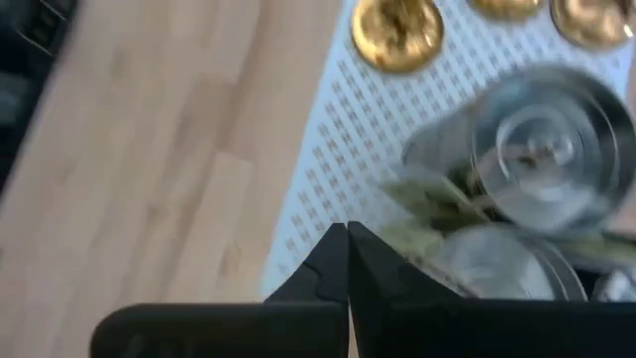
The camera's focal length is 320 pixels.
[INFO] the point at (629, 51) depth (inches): 9
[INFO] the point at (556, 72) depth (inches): 6
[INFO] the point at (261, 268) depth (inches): 14
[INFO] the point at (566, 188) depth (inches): 5
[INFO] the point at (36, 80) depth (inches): 14
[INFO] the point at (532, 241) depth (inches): 5
